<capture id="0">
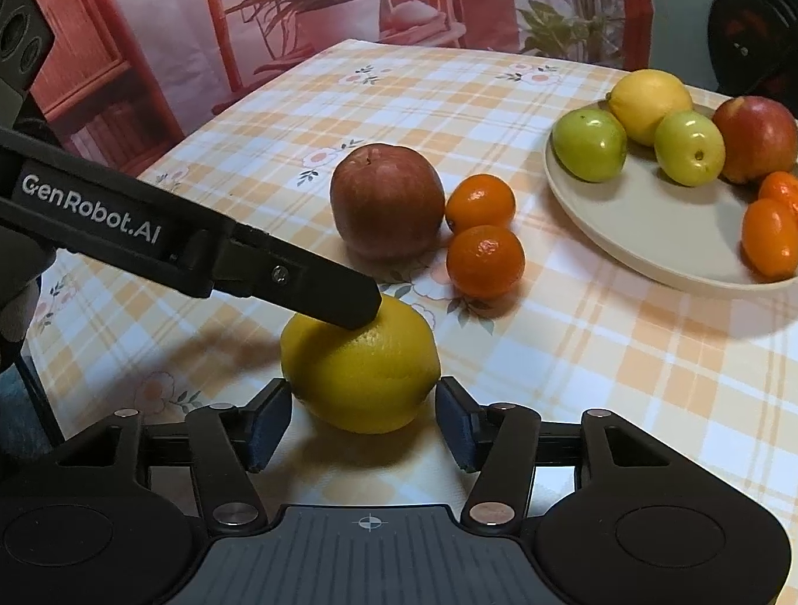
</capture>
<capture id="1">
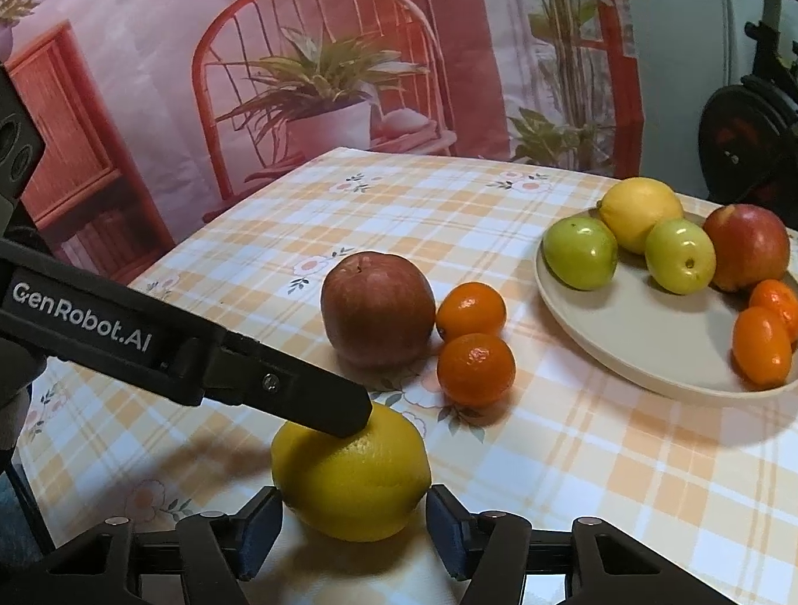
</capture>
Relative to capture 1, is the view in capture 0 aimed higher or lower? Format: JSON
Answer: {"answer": "lower"}
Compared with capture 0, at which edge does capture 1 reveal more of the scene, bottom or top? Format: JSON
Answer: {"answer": "top"}
